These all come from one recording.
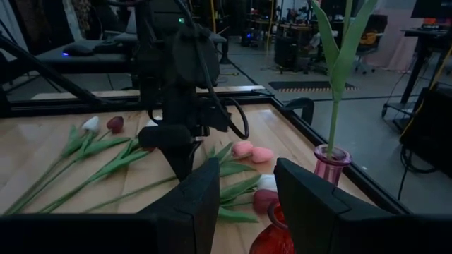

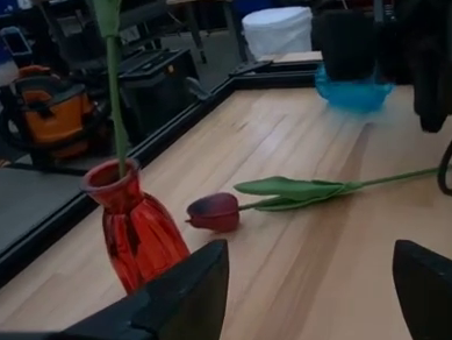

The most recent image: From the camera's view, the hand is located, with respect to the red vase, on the right.
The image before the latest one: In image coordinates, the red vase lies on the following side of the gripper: right.
